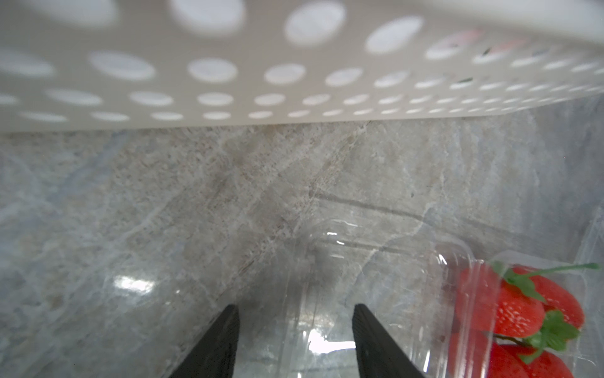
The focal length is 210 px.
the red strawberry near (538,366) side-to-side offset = Right by 14.2 centimeters
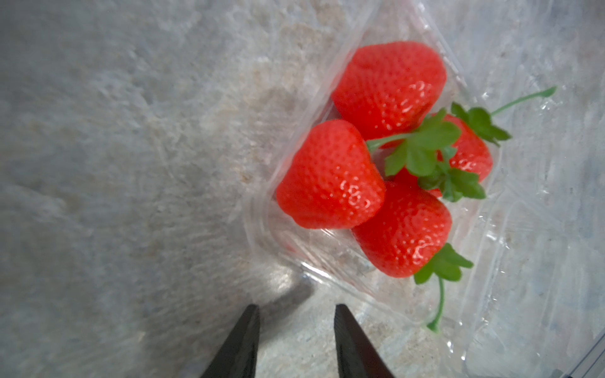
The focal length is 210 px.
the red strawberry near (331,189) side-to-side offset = Right by 1.1 centimeters
